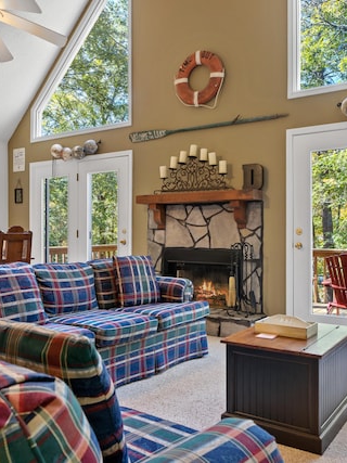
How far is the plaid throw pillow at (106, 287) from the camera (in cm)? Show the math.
Edges: (101, 259), (110, 308)
True size: about 40.6 cm
Apparent size = sqrt((110 - 101)^2 + (308 - 259)^2) = 50 px
Focal length: about 460 px
Distance = focal length * true size / apparent size = 460 * 40.6 / 50 = 373.5 cm
